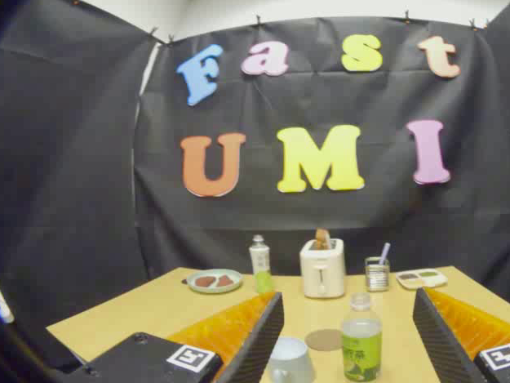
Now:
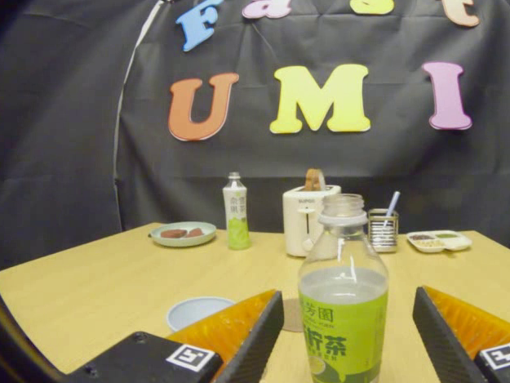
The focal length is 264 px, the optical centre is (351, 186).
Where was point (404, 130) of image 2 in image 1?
[392, 186]
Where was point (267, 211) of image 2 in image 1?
[282, 259]
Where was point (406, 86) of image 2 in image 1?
[394, 145]
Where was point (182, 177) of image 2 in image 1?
[201, 229]
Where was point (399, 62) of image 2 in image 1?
[387, 120]
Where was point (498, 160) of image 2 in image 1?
[474, 204]
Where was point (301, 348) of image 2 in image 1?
[331, 361]
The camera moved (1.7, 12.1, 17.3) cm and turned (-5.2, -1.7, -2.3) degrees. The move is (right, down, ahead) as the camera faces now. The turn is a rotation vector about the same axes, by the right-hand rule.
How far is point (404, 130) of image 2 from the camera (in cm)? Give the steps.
Match in image 1: (392, 186)
Lens distortion: too large to triangulate
Estimated depth ≈ 81.9 cm
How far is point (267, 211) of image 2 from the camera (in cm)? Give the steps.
Match in image 1: (282, 259)
Lens distortion: too large to triangulate
Estimated depth ≈ 81.5 cm
